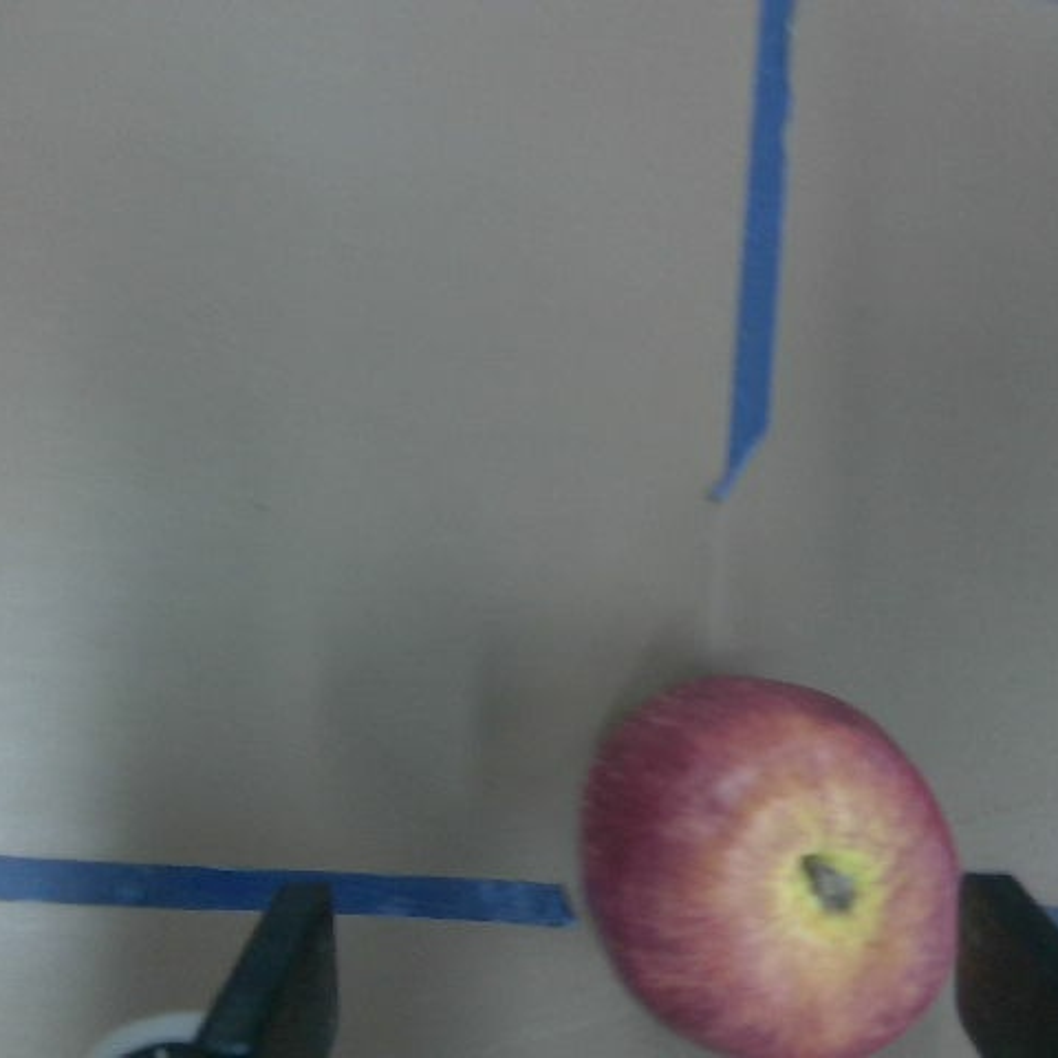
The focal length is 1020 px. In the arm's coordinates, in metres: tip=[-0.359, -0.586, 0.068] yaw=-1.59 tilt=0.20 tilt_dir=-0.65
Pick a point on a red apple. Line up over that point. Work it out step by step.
Red apple: pixel (770, 869)
Spot straight below the gripper: (594, 824)
Error right in the image: about 0.029 m
Error up in the image: about -0.004 m
Image right, in the arm's axes = (cos(yaw), sin(yaw)) = (cos(-1.59), sin(-1.59)) = (-0.019, -1.000)
Image up, in the arm's axes = (-sin(yaw), cos(yaw)) = (1.000, -0.019)
Move = error right * image right + error up * image up = 0.029 * (-0.019, -1.000) + (-0.004) * (1.000, -0.019) = (-0.005, -0.029) m
New position = tip + move = (-0.359, -0.586) + (-0.005, -0.029) = (-0.364, -0.615) m
Distance to move = sqrt((-0.005)^2 + (-0.029)^2) = 0.029 m
Already lined up (within 0.02 m)? 0.029 >= 0.02, so no
